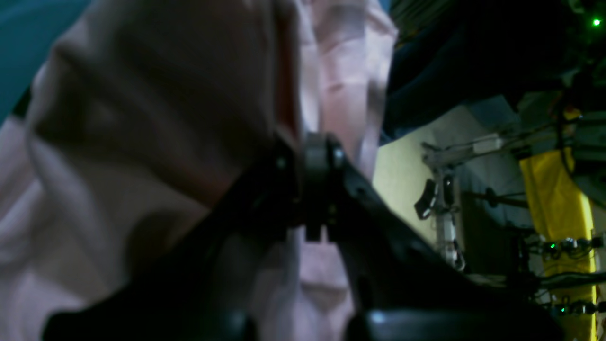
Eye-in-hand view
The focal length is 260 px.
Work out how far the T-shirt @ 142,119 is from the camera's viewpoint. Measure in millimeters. 111 mm
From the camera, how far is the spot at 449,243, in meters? 1.857 m
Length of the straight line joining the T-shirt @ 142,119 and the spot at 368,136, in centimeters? 18.0 cm
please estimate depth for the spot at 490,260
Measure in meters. 2.354 m
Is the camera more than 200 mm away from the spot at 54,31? No
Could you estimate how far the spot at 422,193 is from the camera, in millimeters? 2006 mm
